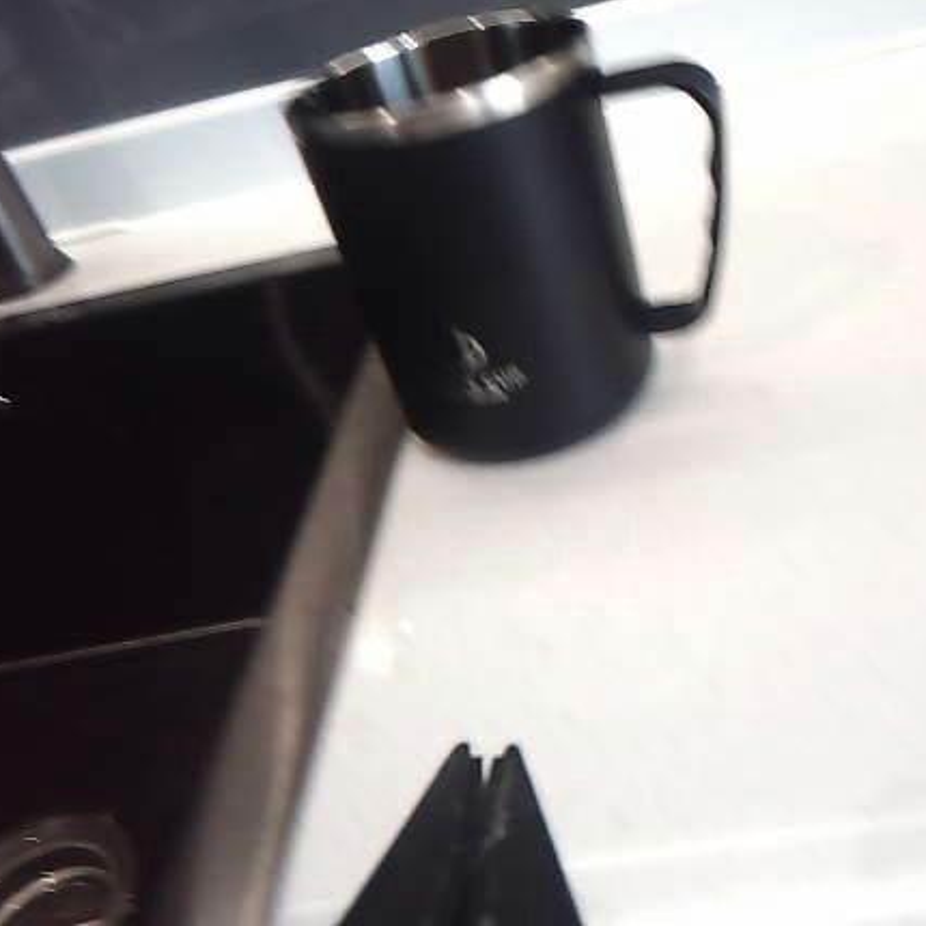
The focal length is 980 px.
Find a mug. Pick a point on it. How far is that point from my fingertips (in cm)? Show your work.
Where the fingertips would meet: at (491, 787), depth ≈ 9.6 cm
Mug: at (481, 240), depth ≈ 24.7 cm
Ahead = object depth − fingertip depth = 24.7 − 9.6 = 15.1 cm
Right of the fingertips ≈ -1.7 cm
Down from the fingertips ≈ -7.9 cm
Straight-line distance = √(ahead² + right² + down²) = √(15.1² + (-1.7)² + (-7.9)²) = 17.1 cm
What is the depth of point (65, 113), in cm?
56.6
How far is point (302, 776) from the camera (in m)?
0.210
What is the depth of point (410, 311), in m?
0.263
